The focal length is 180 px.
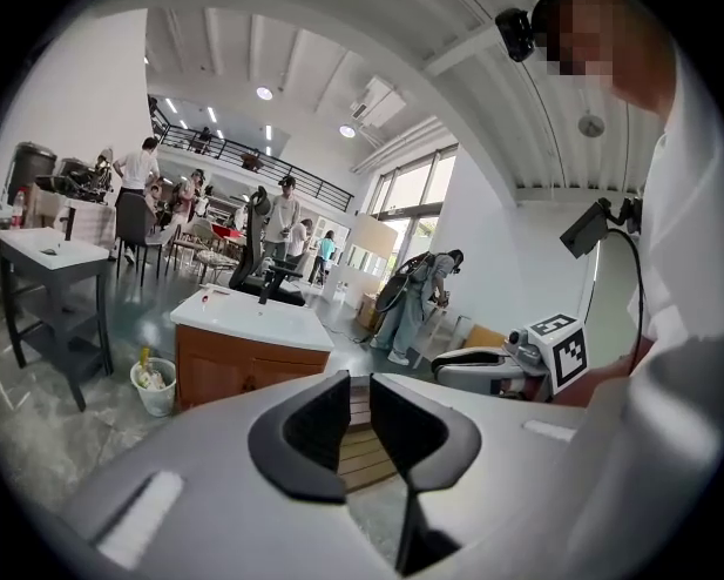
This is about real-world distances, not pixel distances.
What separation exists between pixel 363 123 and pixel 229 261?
18.841 feet

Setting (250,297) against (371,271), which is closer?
(250,297)

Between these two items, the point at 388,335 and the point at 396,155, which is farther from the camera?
the point at 396,155

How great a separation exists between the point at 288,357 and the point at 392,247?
3.574 metres

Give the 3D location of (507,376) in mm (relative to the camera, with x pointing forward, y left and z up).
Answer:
(153, -161, -96)

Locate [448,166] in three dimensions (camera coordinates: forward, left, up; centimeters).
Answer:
(341.6, -205.8, 290.7)

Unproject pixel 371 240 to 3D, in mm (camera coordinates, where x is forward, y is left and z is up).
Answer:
(3549, -194, 1028)

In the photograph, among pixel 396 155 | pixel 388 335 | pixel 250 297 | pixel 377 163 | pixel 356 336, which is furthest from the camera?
pixel 377 163

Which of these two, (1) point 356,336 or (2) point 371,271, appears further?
(2) point 371,271

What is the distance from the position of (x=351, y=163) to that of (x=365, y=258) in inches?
201.59

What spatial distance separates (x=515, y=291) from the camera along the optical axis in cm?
178.5

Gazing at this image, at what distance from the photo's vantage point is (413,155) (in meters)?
4.328

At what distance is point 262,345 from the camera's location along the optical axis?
0.579 metres

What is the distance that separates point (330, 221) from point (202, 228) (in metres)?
3.526

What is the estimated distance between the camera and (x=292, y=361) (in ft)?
2.116

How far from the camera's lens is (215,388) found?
515 mm

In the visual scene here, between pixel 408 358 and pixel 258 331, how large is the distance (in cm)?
193.3

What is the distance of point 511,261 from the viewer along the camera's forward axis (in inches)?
74.39

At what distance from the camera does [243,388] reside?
1.872 ft

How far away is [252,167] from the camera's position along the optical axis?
15.958 feet

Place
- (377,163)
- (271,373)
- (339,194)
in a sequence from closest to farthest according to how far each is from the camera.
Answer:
(271,373)
(377,163)
(339,194)

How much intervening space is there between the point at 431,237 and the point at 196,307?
3.814 m

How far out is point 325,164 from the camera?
19.173ft
